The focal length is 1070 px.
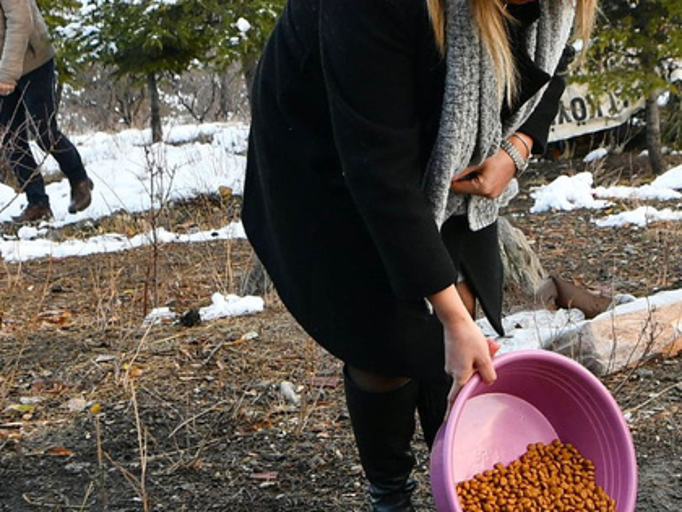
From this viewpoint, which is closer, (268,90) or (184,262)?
(268,90)

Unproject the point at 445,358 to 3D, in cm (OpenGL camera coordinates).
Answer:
(36, -35, -368)

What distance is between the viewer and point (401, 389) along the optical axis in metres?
3.93

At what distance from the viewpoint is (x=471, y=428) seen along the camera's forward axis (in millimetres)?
4001

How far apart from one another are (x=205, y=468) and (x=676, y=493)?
2.23m

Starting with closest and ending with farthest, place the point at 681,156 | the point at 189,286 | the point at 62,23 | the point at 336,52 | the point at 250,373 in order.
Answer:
the point at 336,52 < the point at 250,373 < the point at 189,286 < the point at 681,156 < the point at 62,23

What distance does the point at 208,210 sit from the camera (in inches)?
520

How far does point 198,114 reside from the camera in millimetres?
21494

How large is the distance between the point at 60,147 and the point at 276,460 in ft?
23.8

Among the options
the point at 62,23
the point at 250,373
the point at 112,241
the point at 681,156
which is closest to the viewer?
the point at 250,373

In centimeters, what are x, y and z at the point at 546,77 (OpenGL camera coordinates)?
(66, 58, -343)

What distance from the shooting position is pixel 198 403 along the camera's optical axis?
6156 millimetres

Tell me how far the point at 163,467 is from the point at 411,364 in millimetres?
2073

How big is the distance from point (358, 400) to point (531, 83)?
1.32 meters

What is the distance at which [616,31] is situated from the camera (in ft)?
38.9

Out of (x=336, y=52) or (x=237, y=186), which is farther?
(x=237, y=186)

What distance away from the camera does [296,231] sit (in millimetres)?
3552

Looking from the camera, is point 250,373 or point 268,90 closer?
point 268,90

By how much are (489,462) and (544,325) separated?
2.52 m

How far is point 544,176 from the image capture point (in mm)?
13783

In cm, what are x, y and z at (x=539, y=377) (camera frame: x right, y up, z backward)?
(78, -48, -418)

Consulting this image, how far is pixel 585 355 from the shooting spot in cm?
603

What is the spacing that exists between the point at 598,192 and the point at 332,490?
7.63 m
